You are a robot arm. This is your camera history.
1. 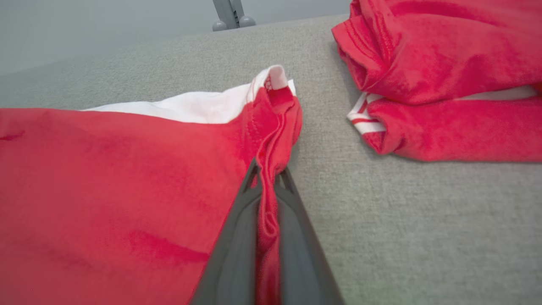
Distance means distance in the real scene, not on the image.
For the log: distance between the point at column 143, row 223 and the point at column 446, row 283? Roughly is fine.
15 centimetres

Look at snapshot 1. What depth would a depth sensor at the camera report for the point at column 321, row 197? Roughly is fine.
11 centimetres

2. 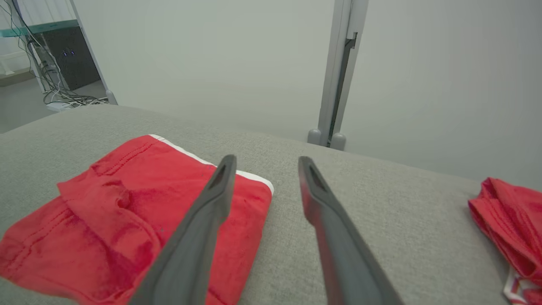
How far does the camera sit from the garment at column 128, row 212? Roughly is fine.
13 centimetres

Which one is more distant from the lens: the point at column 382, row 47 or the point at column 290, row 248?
the point at column 382, row 47

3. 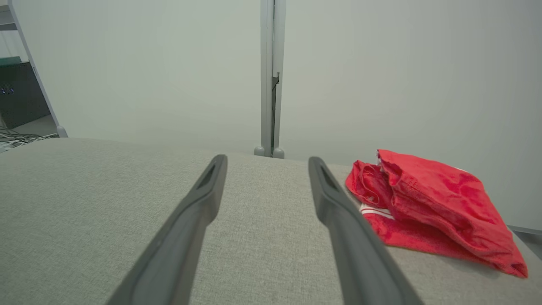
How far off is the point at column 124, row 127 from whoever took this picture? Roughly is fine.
85 centimetres

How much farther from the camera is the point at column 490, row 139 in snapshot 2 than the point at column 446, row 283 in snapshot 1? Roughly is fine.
36 centimetres

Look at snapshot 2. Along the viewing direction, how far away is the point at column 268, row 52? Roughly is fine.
56 centimetres

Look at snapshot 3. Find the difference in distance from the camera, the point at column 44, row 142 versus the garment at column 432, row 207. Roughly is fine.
30 centimetres

